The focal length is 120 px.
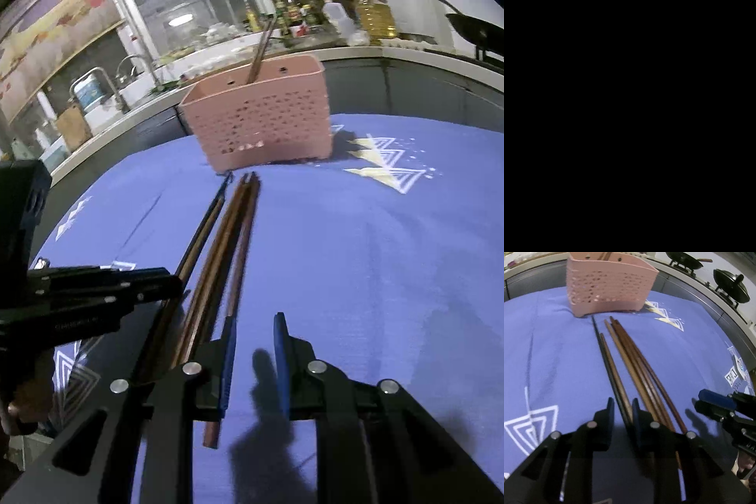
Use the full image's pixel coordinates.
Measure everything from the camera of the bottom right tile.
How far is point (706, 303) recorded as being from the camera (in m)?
0.45

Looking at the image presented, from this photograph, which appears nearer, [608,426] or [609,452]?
[608,426]

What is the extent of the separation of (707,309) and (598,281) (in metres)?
0.61

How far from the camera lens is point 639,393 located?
0.14 m

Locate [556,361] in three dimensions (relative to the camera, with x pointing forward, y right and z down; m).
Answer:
(0.127, -0.091, -0.020)

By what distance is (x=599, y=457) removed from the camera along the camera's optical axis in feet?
0.33

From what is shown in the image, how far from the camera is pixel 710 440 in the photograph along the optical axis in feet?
0.47

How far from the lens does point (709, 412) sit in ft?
0.37

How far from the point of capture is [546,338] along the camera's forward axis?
13.7 centimetres

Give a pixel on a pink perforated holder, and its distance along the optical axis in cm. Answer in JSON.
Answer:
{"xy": [610, 289], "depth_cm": 15.5}

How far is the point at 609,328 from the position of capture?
174 millimetres

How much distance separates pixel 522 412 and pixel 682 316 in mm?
411

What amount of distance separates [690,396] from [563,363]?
0.18 metres

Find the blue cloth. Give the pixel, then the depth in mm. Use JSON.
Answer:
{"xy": [523, 360], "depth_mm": 110}

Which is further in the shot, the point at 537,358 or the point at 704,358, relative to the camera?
the point at 704,358

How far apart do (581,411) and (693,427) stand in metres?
0.15

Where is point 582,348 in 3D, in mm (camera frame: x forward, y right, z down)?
(147, -63, -39)

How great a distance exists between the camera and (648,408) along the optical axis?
0.438ft

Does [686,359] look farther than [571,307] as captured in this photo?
Yes
